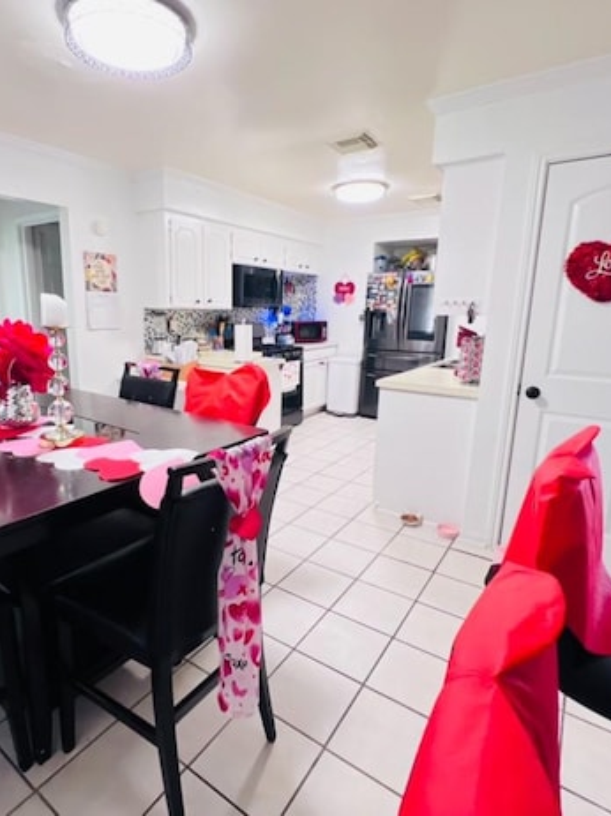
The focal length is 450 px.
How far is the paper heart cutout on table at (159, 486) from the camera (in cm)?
123.1
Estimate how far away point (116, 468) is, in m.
1.387
